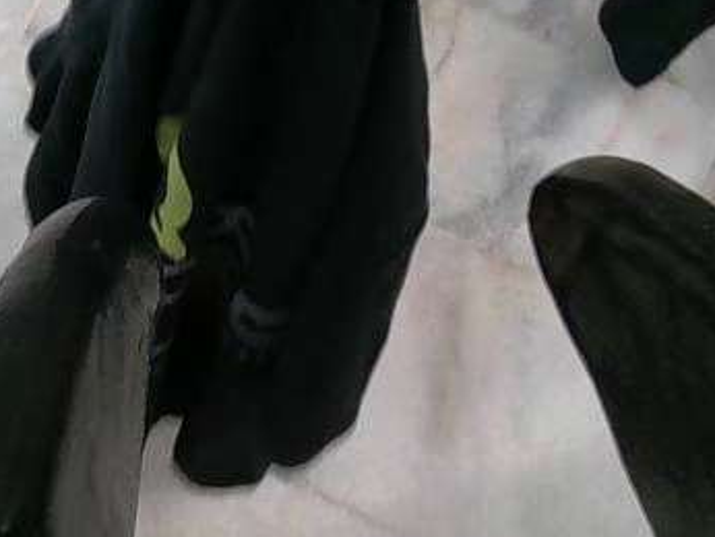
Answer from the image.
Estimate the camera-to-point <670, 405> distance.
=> 3in
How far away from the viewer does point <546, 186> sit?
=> 4in
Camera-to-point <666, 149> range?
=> 39in
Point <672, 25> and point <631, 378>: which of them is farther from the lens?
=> point <672, 25>
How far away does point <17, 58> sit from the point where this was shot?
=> 33in
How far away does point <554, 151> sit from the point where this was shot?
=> 38in
